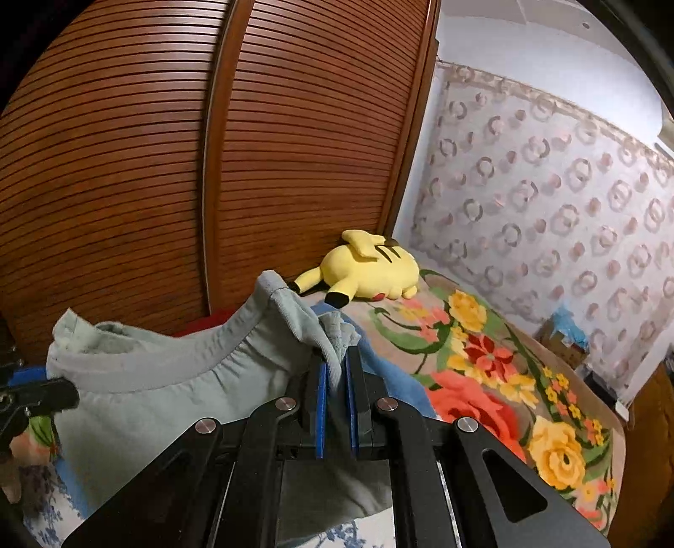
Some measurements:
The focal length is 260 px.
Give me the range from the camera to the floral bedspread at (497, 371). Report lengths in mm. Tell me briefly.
Seen from the camera, the floral bedspread at (497, 371) lies at a depth of 689 mm.

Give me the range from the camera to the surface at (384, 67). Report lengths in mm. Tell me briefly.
Seen from the camera, the surface at (384, 67) lies at a depth of 627 mm.

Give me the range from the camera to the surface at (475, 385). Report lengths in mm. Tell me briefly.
Seen from the camera, the surface at (475, 385) lies at a depth of 628 mm.

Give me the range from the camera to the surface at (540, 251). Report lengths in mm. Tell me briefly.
Seen from the camera, the surface at (540, 251) lies at a depth of 1259 mm.

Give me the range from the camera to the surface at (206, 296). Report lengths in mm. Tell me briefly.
Seen from the camera, the surface at (206, 296) lies at a depth of 736 mm.

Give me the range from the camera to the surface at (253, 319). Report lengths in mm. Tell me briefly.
Seen from the camera, the surface at (253, 319) lies at a depth of 140 mm.

